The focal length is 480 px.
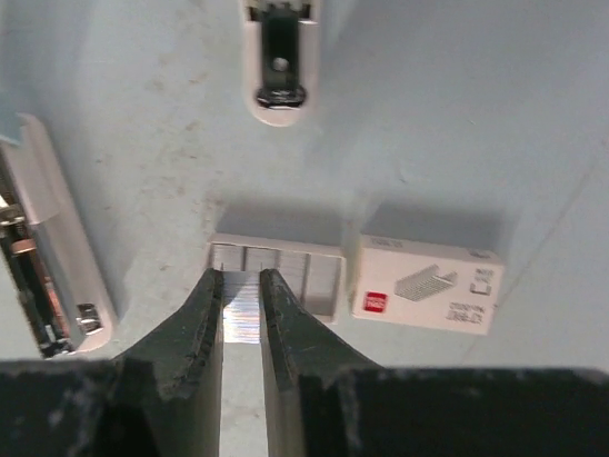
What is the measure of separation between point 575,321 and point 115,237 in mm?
201

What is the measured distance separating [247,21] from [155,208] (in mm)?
83

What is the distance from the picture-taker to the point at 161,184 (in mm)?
194

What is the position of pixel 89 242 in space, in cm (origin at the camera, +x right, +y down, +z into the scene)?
(-9.4, 0.6, 20.0)

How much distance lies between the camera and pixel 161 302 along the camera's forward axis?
20.8 centimetres

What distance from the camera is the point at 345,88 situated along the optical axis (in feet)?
0.62

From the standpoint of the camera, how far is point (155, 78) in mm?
183

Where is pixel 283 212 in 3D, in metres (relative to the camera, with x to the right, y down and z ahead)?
(-0.009, -0.007, 0.200)

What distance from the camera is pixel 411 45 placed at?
18.6cm

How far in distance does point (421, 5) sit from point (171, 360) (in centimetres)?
16.1

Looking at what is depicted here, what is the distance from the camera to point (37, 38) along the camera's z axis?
17.6 cm

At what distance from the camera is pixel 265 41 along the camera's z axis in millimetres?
167

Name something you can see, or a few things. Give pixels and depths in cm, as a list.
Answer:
- staple box (426, 285): 19.4 cm
- small white stub (280, 65): 17.0 cm
- stapler (47, 259): 17.5 cm
- grey tray (291, 264): 19.5 cm

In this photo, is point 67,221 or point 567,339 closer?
point 67,221

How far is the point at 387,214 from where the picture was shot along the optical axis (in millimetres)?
203

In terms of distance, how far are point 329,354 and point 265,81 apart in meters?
0.12
